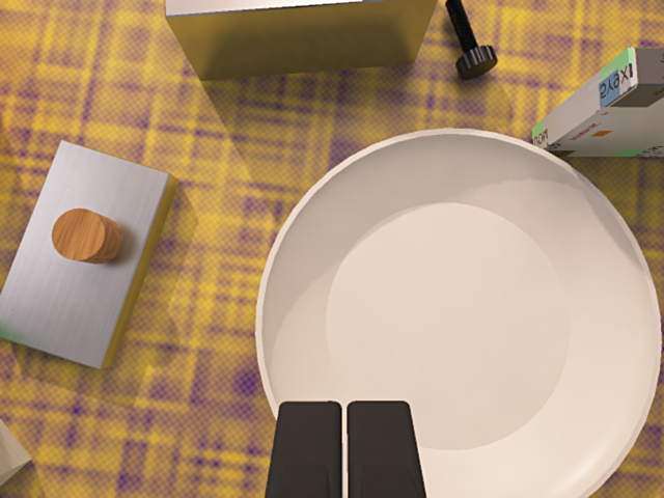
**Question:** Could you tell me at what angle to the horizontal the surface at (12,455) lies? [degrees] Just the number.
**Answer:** 90

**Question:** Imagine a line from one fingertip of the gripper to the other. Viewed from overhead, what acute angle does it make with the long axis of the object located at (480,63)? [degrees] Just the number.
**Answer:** 72

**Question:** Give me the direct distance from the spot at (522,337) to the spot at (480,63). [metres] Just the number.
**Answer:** 0.100

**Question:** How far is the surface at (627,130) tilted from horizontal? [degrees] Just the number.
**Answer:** 90

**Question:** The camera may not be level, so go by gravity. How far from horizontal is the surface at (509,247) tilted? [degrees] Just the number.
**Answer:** 0

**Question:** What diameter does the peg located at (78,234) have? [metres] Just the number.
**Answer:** 0.017

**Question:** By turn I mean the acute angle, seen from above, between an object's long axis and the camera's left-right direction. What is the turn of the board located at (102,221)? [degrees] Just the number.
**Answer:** 73

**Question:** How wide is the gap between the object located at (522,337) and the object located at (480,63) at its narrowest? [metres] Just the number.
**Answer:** 0.025

